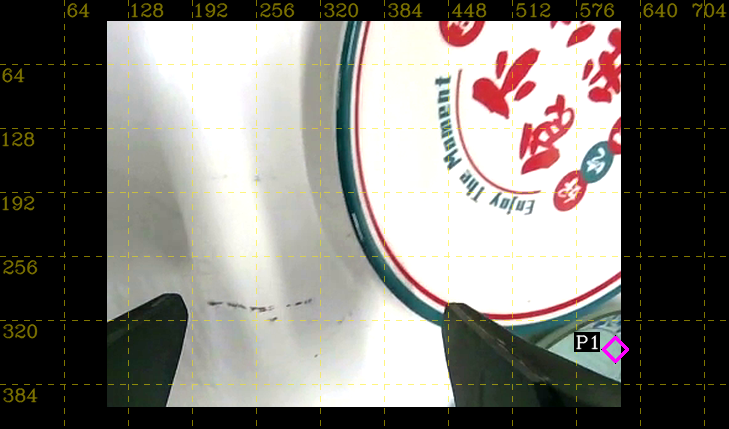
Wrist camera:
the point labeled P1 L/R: Right.
